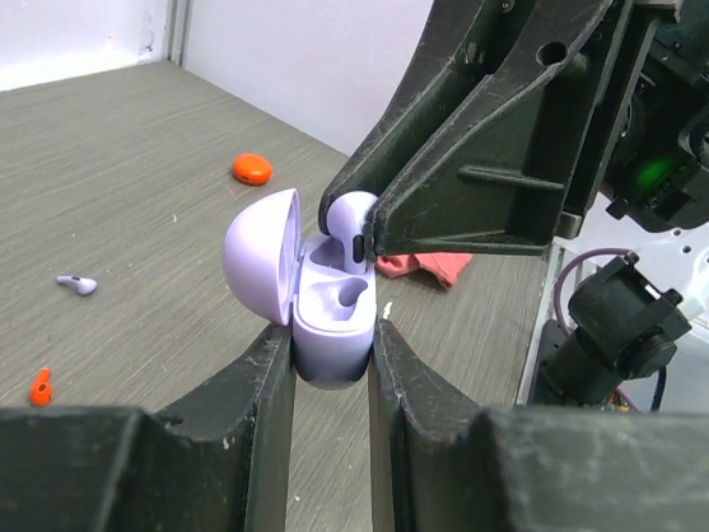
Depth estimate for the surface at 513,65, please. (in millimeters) 150 millimeters
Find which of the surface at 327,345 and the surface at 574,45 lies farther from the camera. the surface at 574,45
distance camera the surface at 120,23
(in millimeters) 756 millimeters
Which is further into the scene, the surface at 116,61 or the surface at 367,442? the surface at 116,61
